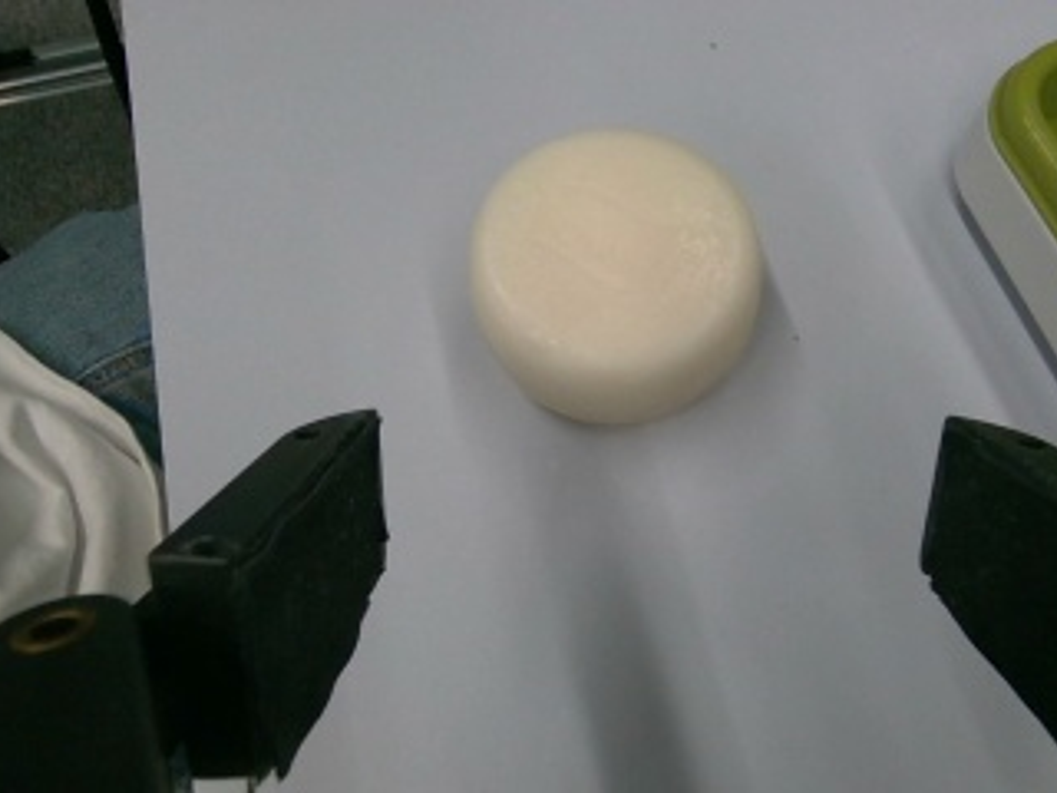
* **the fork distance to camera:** Fork not found
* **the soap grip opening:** 61 millimeters
